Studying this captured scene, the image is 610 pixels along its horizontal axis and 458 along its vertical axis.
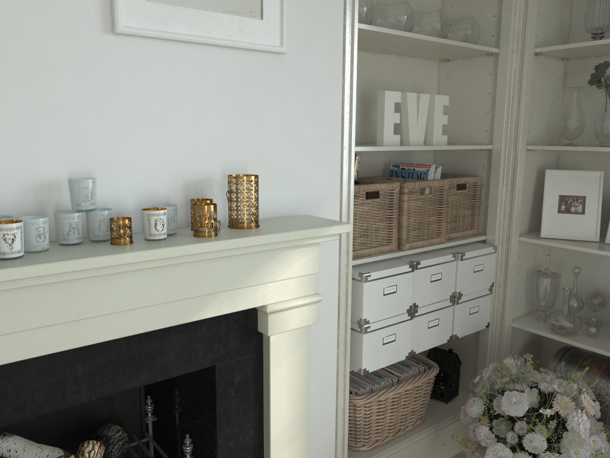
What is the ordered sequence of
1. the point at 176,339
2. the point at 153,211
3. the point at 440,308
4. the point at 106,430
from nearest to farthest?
the point at 153,211, the point at 176,339, the point at 106,430, the point at 440,308

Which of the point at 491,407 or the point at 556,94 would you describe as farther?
the point at 556,94

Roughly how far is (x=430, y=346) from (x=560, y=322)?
2.00 feet

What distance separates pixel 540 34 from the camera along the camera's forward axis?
2298 mm

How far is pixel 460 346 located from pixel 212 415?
5.05 feet

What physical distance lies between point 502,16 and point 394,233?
41.4 inches

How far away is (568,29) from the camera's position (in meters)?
2.44

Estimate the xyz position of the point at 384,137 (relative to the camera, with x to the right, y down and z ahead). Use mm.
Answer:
(308, -354, 2043)

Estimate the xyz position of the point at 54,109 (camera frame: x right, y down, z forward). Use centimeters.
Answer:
(-57, -27, 119)

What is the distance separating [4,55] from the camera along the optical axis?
1119 mm

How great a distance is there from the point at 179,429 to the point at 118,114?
38.9 inches

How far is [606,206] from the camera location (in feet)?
7.87

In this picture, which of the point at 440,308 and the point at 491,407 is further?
the point at 440,308

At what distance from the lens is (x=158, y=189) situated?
1.37 meters

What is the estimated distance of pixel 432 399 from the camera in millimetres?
2513

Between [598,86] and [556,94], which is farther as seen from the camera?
[556,94]

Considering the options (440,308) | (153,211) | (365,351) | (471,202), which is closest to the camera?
(153,211)

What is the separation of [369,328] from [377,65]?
1144mm

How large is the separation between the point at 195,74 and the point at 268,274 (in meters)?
0.56

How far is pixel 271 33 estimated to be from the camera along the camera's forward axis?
4.90ft

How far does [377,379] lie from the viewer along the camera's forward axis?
7.04 ft

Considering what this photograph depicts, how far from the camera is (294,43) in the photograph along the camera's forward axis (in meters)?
1.56

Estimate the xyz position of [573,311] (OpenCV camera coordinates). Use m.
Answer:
(1.24, 0.38, 2.43)
